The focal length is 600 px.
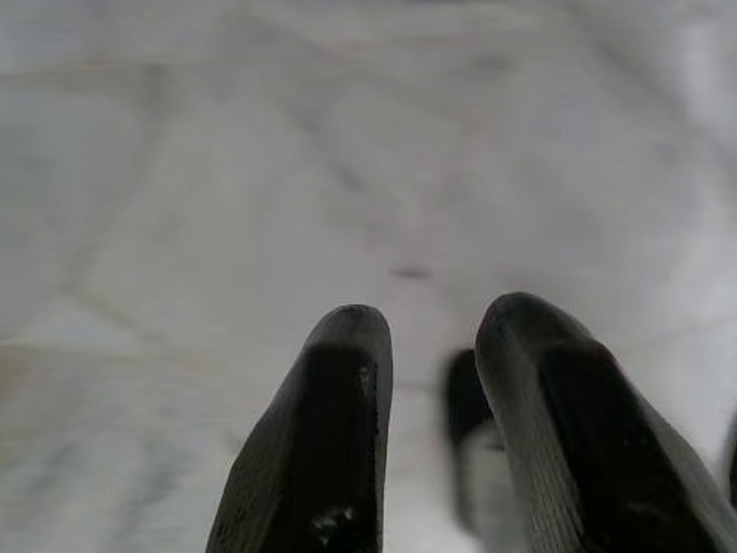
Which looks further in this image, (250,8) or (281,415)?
(250,8)

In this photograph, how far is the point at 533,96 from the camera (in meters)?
0.708

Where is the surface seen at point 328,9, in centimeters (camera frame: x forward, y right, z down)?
(73.6, -4.9, -33.1)

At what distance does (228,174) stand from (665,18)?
570 mm

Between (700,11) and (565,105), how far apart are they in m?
0.214

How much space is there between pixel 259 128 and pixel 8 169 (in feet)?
1.065

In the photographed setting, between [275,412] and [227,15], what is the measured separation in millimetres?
781

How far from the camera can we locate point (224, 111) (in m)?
0.735

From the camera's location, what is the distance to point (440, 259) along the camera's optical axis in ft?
2.195

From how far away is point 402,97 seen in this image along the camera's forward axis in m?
0.714

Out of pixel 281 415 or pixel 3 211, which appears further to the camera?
pixel 3 211

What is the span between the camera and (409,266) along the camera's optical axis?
2.196 feet

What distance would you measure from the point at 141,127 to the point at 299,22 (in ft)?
0.768

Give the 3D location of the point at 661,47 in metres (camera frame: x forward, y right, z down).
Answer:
(0.712, 0.359, -0.281)

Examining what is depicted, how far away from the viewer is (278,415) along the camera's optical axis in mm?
66

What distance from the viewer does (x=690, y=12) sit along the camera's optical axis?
2.350 ft

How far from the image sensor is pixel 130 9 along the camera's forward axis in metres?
0.763

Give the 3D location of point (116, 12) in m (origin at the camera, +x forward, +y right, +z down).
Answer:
(0.764, -0.320, -0.336)

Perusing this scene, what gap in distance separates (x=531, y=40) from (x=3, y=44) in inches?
26.31

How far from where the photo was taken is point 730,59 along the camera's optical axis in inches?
27.87

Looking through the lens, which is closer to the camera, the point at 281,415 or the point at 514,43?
the point at 281,415
